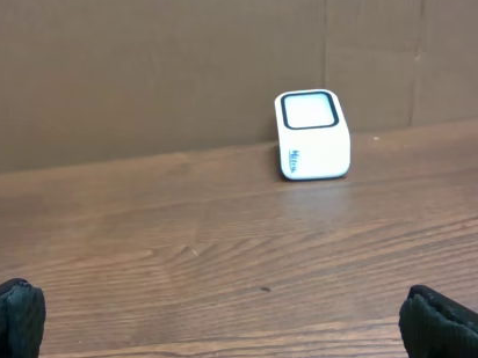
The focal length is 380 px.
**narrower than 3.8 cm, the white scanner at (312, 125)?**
no

